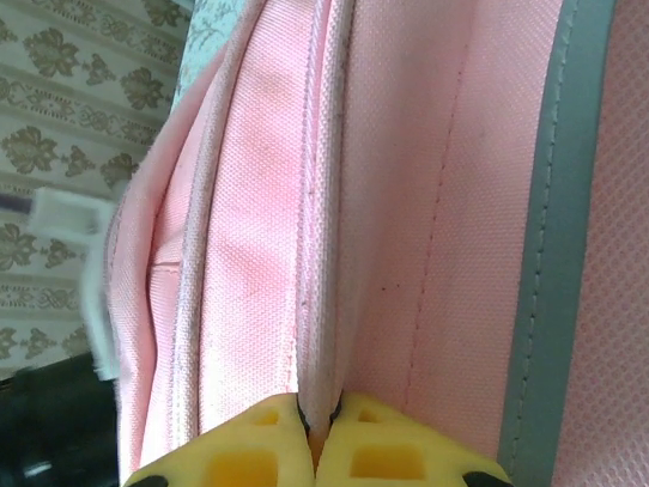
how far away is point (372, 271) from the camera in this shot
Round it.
4 in
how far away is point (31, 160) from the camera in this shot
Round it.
25 in
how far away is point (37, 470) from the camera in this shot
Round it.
6 in
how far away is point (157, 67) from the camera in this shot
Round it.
30 in
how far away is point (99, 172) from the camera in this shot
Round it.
28 in
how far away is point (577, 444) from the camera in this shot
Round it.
4 in
